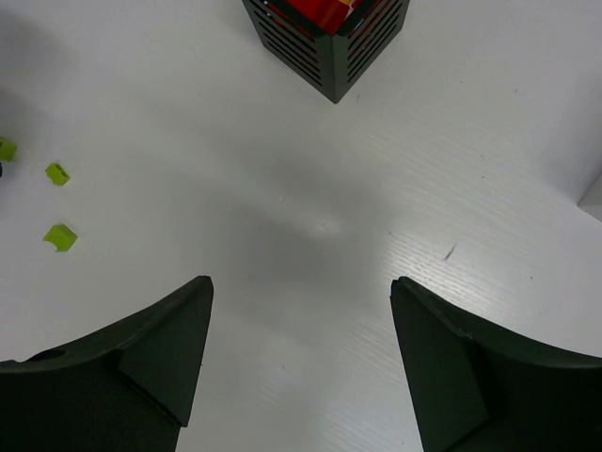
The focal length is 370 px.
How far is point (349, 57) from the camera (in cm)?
21.8
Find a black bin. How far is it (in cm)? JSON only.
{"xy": [331, 61], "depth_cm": 20.3}
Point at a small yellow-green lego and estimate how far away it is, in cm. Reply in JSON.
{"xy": [59, 235], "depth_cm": 29.6}
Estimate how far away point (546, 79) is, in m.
0.262
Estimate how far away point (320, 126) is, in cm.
28.0
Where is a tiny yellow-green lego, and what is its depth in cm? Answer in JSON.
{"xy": [7, 146], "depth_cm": 30.2}
